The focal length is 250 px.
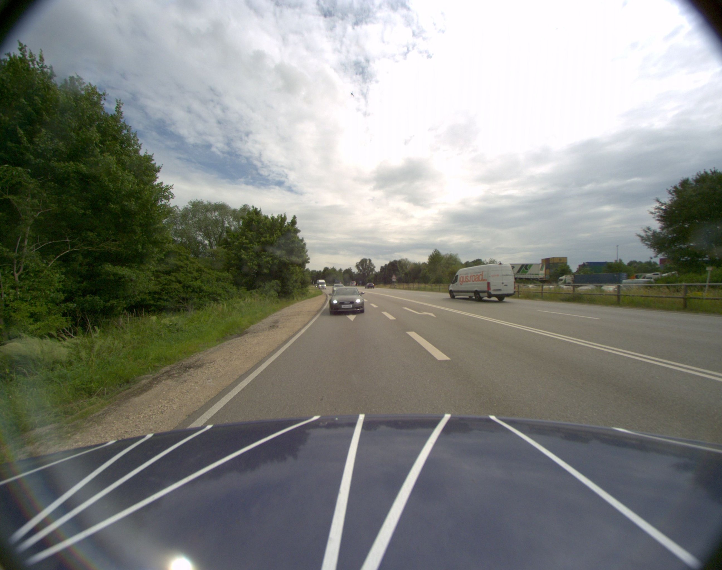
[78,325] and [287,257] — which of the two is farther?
[287,257]

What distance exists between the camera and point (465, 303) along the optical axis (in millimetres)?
17888

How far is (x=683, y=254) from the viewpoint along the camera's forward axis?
26.4 m

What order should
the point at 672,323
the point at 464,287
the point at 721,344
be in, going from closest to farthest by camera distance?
the point at 721,344 < the point at 672,323 < the point at 464,287

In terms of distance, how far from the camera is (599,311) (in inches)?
468

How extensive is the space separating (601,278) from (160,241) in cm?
8215

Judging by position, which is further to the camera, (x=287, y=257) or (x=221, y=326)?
(x=287, y=257)

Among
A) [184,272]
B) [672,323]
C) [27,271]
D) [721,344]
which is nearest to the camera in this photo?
[721,344]

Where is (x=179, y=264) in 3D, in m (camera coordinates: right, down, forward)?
(-12.09, -1.55, 16.73)

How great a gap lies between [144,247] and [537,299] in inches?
921

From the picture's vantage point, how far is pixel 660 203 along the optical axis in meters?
29.9

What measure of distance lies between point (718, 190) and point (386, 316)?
38.5 meters

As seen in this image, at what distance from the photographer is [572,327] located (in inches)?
334

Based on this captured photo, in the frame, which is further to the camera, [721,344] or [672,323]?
[672,323]

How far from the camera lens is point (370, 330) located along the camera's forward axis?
355 inches

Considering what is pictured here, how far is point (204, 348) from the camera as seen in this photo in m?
7.93

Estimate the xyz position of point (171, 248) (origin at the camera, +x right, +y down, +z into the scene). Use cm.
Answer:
(-844, -175, 1118)

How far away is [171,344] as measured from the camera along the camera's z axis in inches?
301

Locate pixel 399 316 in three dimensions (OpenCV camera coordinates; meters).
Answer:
(1.86, 1.42, 12.77)

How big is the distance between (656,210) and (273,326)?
4371 centimetres

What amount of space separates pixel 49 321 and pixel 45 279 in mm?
1487

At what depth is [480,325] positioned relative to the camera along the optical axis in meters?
9.19

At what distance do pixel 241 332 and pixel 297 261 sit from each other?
51.9ft
